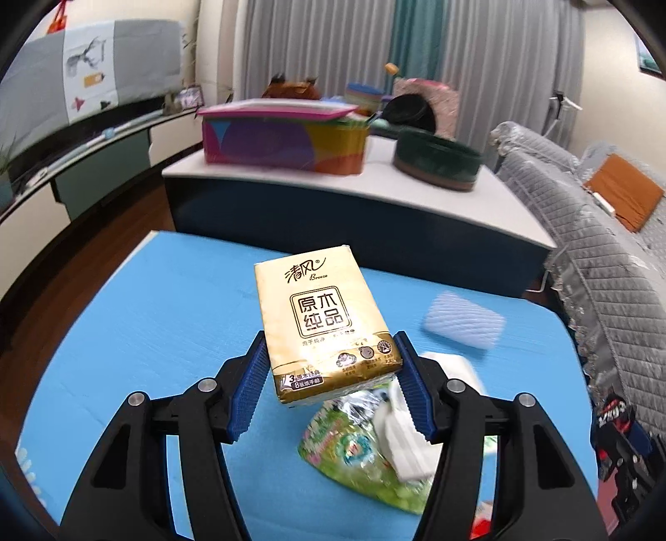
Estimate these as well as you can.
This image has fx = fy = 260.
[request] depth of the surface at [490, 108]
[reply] 143.7 centimetres
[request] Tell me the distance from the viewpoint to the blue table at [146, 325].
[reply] 22.7 centimetres
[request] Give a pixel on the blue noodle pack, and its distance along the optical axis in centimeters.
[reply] blue noodle pack not visible
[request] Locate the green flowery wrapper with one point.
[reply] [358, 450]
